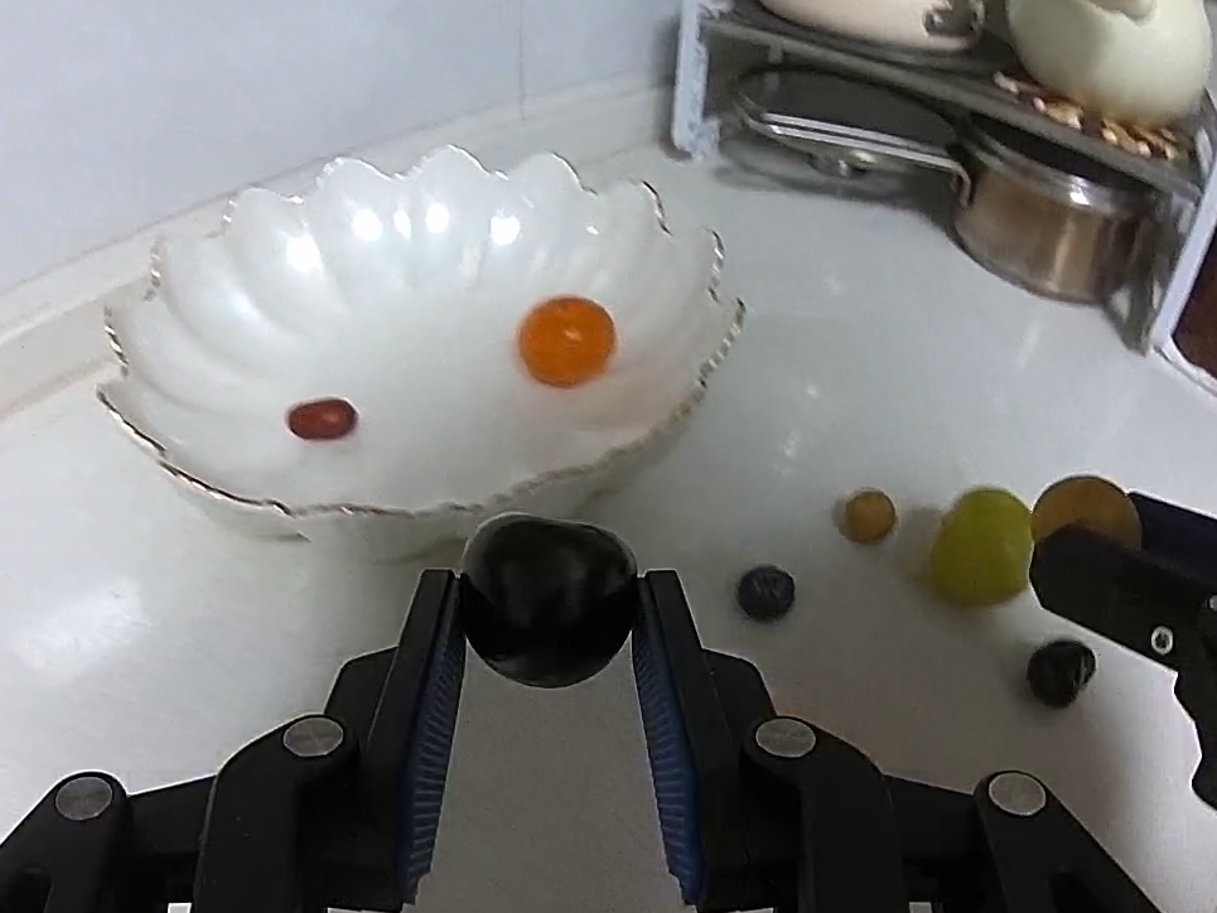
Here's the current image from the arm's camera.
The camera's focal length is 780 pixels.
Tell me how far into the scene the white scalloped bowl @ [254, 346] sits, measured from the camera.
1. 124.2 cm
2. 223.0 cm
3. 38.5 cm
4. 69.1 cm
3
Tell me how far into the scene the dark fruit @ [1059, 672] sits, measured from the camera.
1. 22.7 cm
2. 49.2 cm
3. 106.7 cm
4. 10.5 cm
1
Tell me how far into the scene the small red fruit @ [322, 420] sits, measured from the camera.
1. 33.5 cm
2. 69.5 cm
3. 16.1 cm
1
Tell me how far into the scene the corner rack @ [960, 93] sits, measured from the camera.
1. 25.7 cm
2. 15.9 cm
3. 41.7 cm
3
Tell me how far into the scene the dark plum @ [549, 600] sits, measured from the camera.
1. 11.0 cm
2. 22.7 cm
1
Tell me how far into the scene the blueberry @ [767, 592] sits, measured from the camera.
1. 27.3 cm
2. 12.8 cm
1
